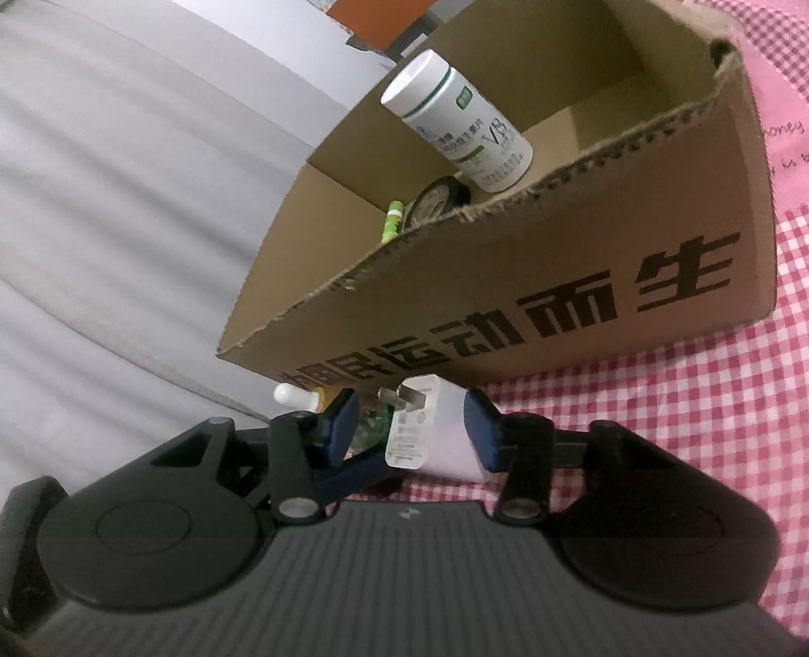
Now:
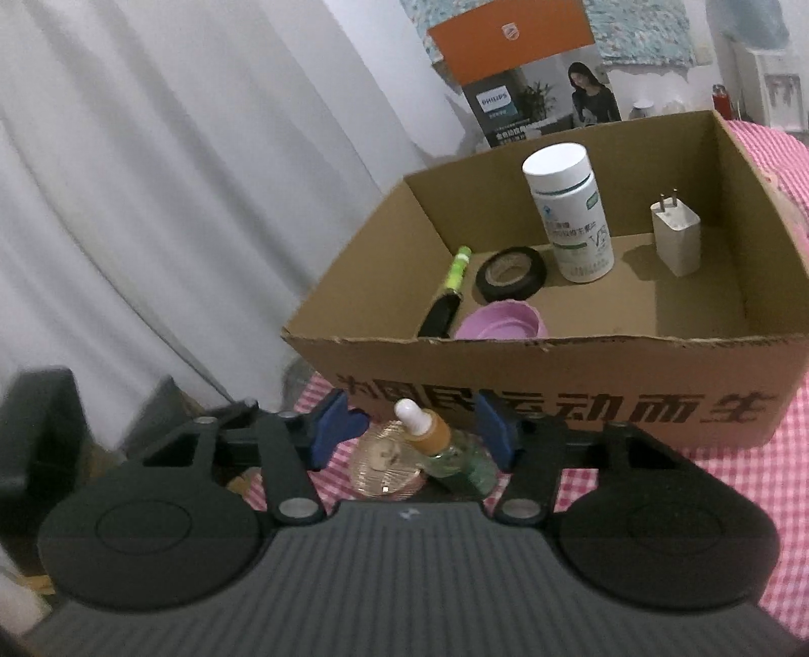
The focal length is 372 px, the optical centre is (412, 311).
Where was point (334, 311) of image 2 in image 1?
[267, 313]
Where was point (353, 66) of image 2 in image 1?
[280, 74]
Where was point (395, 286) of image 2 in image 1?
[328, 267]
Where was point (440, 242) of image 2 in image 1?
[371, 207]
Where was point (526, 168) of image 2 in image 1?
[383, 99]
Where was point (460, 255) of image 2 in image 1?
[391, 212]
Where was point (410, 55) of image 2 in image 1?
[332, 41]
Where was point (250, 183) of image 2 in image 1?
[227, 218]
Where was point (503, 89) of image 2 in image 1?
[422, 35]
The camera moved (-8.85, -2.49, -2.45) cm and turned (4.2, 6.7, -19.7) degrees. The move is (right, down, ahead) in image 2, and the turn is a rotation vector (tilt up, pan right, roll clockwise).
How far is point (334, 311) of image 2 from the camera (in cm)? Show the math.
Match in image 1: (267, 313)
Lens distortion: too large to triangulate
Depth ~ 30.9 cm
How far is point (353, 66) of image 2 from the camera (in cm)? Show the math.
Match in image 1: (280, 74)
Lens distortion: too large to triangulate
Depth ~ 122.3 cm
